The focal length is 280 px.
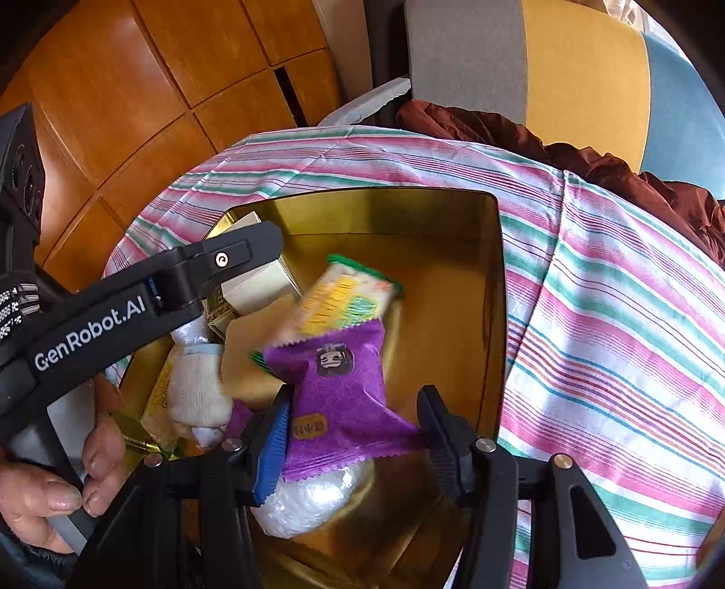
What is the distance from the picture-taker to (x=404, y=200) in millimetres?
210

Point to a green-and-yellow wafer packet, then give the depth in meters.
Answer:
(349,299), 0.177 meters

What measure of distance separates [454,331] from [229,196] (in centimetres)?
42.7

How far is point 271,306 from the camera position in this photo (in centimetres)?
19.3

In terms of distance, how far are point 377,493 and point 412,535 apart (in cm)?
3.6

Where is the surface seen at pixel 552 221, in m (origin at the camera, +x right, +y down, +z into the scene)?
(0.189, -0.092, 0.209)

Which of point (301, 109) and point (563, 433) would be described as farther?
point (301, 109)

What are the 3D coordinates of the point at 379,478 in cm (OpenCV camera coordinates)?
(1.4, 9.9, 14.8)

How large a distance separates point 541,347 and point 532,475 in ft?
0.415

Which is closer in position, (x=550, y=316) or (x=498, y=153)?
(x=550, y=316)

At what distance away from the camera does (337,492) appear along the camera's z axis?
0.119 metres

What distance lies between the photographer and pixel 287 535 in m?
0.102

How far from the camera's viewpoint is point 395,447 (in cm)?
8.8

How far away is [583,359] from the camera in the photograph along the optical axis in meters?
0.147

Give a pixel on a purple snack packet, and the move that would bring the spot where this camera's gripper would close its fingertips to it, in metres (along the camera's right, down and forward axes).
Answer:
(338,394), offset (-0.008, -0.008, -0.032)

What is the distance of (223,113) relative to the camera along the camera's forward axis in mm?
681

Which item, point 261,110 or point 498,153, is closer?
point 498,153

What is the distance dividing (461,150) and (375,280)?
248mm

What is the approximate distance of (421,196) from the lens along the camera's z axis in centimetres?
20.1

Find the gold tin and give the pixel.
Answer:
(496,317)
